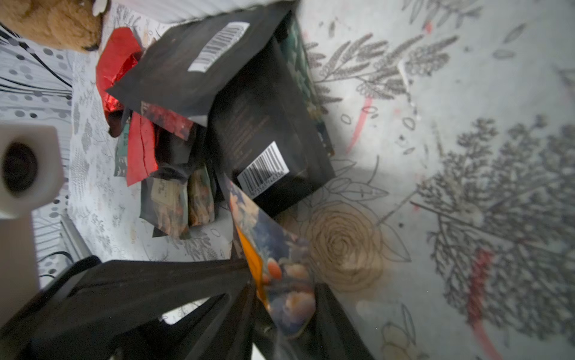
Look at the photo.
To be level with the brown plush toy, the gripper must still advance 25.9 cm.
Measured left/right from the fingertips, the brown plush toy sits 30.3 cm to the left.
